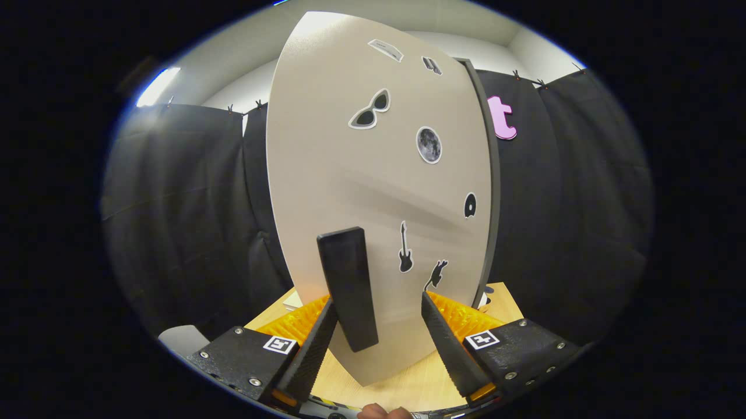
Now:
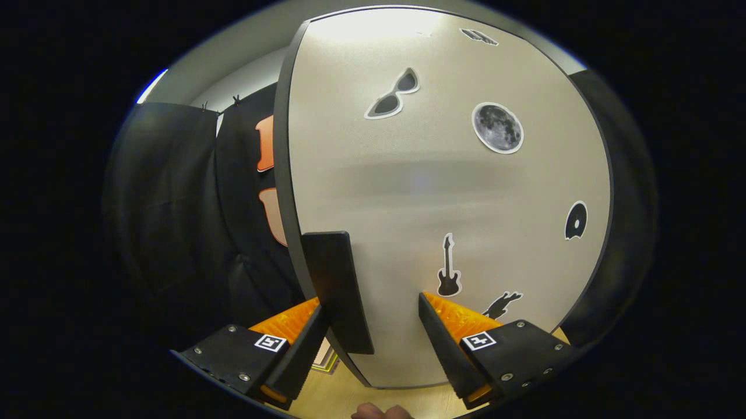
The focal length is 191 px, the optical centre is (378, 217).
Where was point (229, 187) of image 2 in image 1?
[255, 176]
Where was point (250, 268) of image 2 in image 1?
[269, 243]
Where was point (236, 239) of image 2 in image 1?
[259, 219]
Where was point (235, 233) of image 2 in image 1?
[258, 214]
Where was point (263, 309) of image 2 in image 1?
[276, 280]
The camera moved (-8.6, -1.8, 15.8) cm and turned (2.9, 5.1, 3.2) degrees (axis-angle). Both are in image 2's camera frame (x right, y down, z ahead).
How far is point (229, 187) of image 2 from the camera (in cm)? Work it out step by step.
In image 1: (255, 176)
Lens distortion: too large to triangulate
Depth by eye ≈ 68.5 cm
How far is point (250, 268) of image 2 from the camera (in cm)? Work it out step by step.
In image 1: (269, 243)
Lens distortion: too large to triangulate
Depth by eye ≈ 69.9 cm
